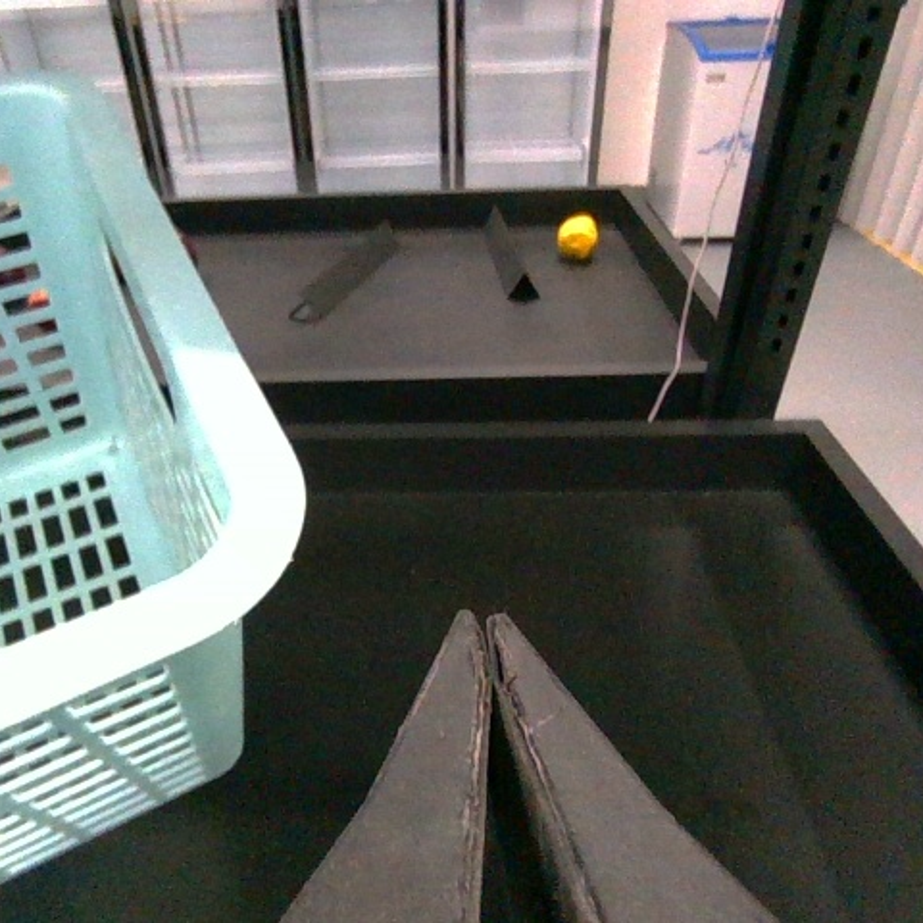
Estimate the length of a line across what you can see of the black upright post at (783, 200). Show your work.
Physical size ~ 7.6 cm
Edge pixels: (747, 189), (835, 217)
Apparent size = sqrt((835 - 747)**2 + (217 - 189)**2) = 92 px
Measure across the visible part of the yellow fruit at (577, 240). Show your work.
Physical size ~ 9.0 cm
Edge pixels: (577, 212), (577, 264)
Apparent size = 264 - 212 = 52 px
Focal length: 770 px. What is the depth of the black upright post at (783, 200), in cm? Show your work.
Distance = focal length * physical size / apparent size = 770 * 7.6 / 92 = 63.6 cm
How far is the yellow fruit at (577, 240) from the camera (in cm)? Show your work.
Distance = focal length * physical size / apparent size = 770 * 9.0 / 52 = 133.3 cm
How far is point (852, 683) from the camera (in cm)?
56.6
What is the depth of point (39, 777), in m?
0.20
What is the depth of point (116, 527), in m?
0.37
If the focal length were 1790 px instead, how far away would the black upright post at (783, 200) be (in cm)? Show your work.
Distance = focal length * physical size / apparent size = 1790 * 7.6 / 92 = 147.9 cm
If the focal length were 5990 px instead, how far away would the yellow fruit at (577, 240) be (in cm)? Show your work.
Distance = focal length * physical size / apparent size = 5990 * 9.0 / 52 = 1036.7 cm
